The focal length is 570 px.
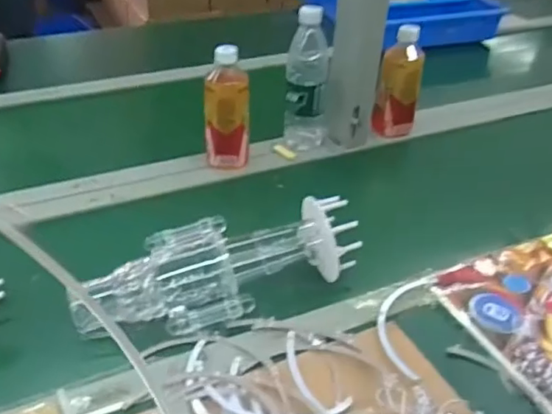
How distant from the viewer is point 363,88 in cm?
92.0

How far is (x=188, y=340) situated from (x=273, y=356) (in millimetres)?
98

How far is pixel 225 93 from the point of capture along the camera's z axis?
2.749 ft

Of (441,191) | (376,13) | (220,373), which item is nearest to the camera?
(220,373)

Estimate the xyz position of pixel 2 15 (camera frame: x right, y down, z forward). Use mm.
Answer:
(-864, -607, 1789)

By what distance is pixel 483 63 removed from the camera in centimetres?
149.0

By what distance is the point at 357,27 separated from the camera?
87.2 cm

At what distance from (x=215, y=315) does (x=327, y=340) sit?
0.126 metres

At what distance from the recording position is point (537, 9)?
193.5cm

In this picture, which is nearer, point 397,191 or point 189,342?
point 189,342

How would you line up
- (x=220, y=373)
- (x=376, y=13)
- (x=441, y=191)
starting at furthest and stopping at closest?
(x=441, y=191) > (x=376, y=13) > (x=220, y=373)

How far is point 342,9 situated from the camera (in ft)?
2.860

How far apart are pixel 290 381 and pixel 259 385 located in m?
0.032

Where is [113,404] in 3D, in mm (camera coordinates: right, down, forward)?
(-158, 191, 549)

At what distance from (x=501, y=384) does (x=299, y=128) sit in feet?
1.715

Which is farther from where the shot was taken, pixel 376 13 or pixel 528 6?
pixel 528 6

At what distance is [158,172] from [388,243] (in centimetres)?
49.4

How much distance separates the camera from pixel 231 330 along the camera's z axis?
0.631 m

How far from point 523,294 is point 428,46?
3.180 ft

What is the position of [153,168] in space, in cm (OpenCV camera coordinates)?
(-19.6, -6.2, 90.9)

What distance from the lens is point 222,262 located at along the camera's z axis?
640 mm

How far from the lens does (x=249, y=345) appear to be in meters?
0.607

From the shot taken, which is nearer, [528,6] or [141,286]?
[141,286]
